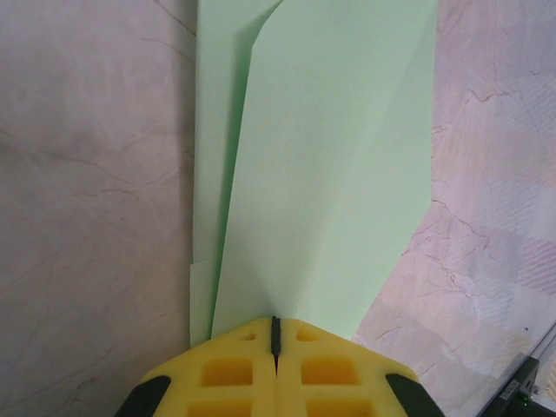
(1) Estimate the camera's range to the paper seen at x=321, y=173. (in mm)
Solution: 93 mm
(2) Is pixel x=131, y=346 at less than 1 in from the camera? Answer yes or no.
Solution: No
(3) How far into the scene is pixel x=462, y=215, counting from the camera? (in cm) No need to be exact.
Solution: 17 cm
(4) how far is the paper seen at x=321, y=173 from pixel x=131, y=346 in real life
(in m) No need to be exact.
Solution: 0.06 m
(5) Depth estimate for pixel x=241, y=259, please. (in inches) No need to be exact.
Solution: 3 in
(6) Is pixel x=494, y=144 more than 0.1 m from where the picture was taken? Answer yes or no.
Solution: Yes
